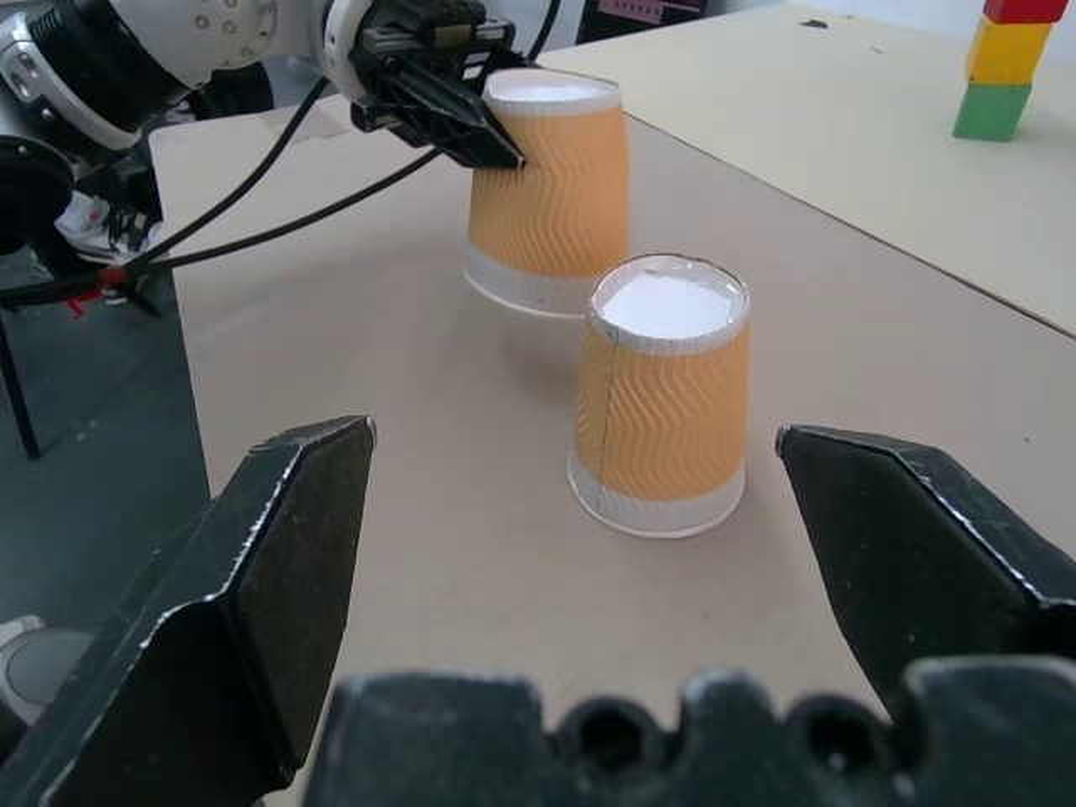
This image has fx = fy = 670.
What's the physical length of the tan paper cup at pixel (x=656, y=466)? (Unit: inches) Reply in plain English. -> Along its longest axis, the tan paper cup at pixel (x=656, y=466) measures 4.0 inches.
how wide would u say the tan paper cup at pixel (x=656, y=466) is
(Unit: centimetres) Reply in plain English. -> The tan paper cup at pixel (x=656, y=466) measures 5.7 centimetres across.
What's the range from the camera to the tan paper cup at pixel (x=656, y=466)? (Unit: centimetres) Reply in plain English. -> From the lens, the tan paper cup at pixel (x=656, y=466) is about 22.9 centimetres away.
